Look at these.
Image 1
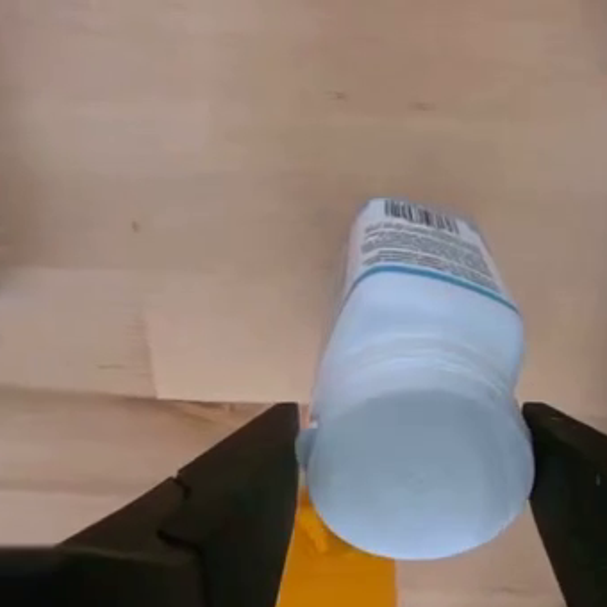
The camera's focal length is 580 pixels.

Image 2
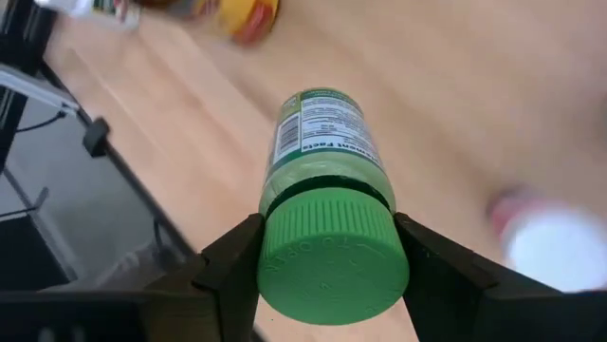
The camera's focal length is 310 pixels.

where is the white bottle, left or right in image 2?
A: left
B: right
B
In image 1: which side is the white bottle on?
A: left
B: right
B
